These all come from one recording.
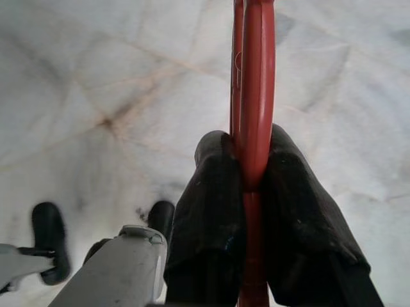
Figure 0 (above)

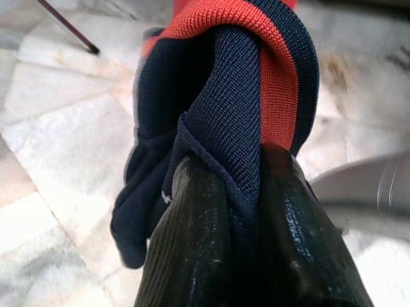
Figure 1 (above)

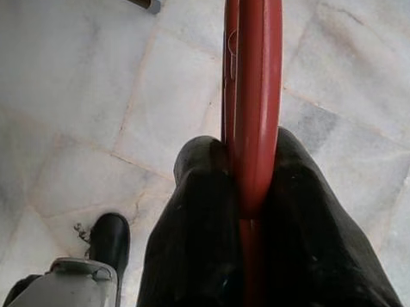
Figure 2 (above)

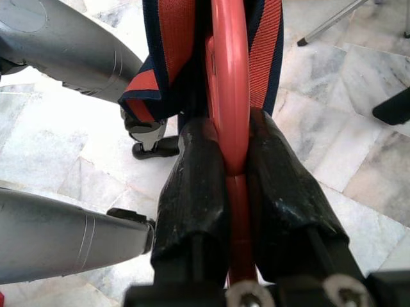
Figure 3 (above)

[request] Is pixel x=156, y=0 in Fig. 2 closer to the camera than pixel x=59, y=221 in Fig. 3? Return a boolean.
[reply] false
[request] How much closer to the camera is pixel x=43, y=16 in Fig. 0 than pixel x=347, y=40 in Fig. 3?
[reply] 0.26 m
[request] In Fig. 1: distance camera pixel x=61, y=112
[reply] ~0.89 m
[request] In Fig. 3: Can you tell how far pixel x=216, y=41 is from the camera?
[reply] ~0.06 m
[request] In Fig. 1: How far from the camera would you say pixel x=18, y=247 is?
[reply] ~0.76 m
